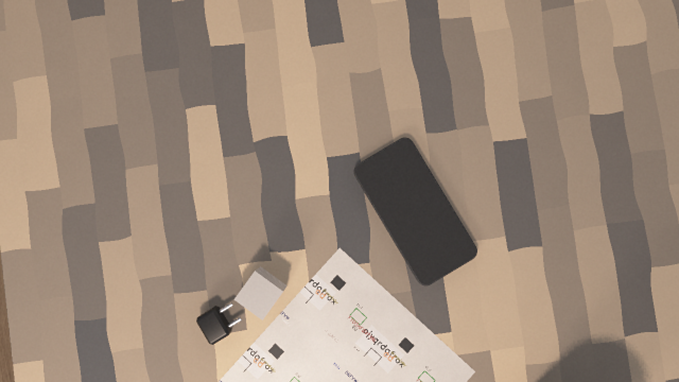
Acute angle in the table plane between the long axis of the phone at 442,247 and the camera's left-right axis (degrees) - 59°
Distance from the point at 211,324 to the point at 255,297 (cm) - 6 cm
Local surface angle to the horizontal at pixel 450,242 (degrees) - 0°
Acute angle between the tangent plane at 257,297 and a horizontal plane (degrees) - 0°
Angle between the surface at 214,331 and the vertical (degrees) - 90°
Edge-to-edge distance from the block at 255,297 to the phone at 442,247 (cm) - 13 cm
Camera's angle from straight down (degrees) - 2°
